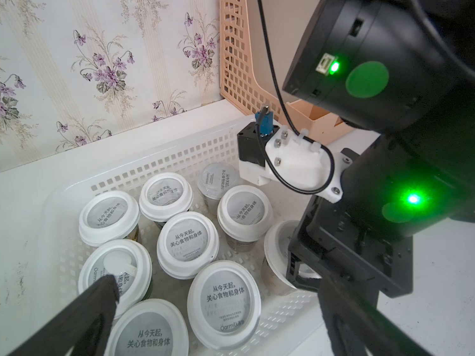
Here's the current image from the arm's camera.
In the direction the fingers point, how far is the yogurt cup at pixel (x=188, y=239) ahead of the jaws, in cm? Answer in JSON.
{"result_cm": 12.0}
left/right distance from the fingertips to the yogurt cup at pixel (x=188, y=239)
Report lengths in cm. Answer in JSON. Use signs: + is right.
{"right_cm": -3.6}
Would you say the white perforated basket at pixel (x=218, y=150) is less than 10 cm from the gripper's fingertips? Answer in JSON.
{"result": false}
